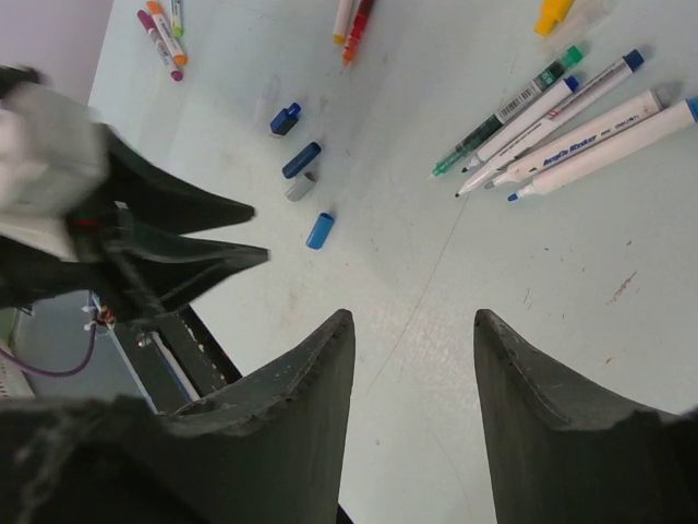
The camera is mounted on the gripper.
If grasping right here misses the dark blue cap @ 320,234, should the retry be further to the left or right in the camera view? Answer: left
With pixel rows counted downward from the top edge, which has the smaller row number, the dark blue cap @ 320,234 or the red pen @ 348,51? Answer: the red pen
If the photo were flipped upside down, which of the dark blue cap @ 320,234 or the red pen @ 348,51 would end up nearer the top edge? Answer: the dark blue cap
